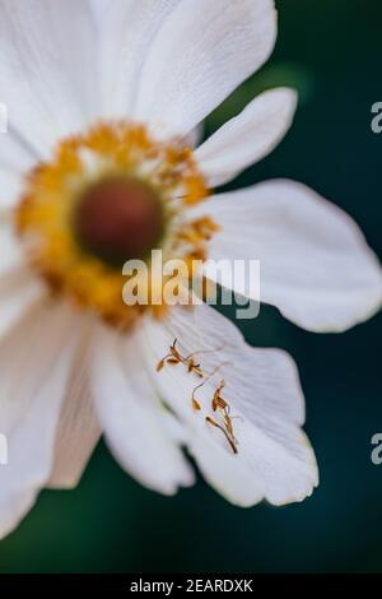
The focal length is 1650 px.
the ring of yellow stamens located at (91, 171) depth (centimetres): 18.0
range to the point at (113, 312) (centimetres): 17.9
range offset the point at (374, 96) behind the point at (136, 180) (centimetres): 4.6
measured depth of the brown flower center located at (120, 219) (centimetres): 17.7
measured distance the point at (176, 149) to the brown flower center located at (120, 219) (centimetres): 1.1
